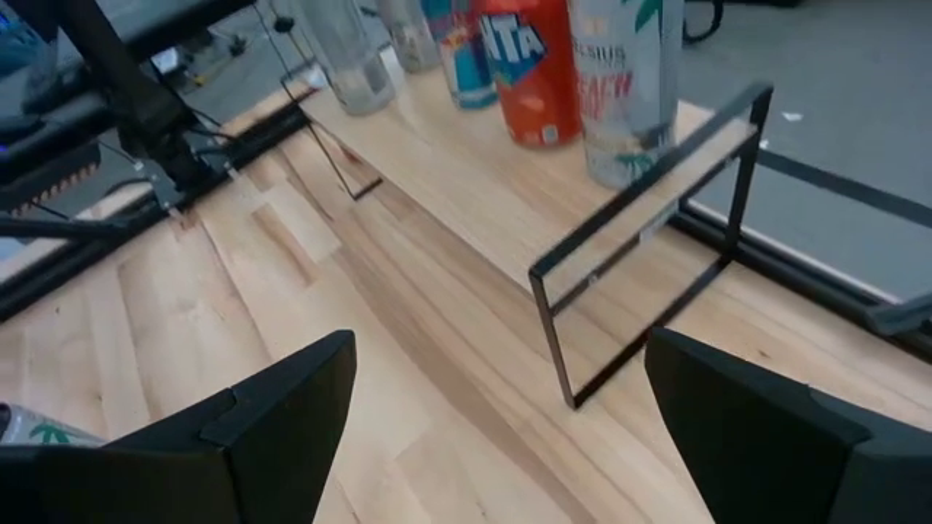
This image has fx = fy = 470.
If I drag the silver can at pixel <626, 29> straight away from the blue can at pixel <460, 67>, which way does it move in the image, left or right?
right
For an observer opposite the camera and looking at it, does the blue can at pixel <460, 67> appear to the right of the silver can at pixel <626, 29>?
yes
